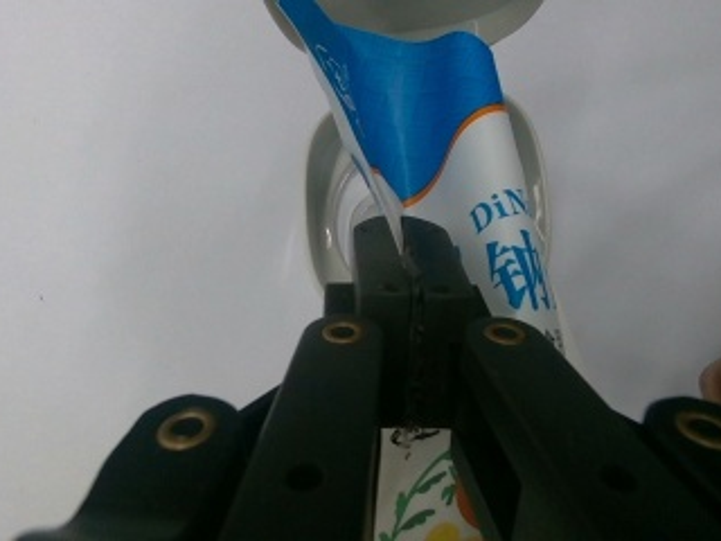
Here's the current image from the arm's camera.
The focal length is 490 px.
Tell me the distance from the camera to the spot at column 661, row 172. Around 9.6 inches.
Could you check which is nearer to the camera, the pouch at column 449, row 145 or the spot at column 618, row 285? The pouch at column 449, row 145.
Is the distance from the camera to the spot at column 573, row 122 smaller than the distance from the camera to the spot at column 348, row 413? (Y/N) N.
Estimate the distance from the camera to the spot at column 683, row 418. Around 2.5 inches.
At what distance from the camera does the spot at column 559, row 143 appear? Around 9.9 inches.
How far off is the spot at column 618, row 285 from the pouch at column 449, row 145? Around 6.3 inches.
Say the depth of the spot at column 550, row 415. Around 2.4 inches.
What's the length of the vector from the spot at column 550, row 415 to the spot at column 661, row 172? Around 9.1 inches.
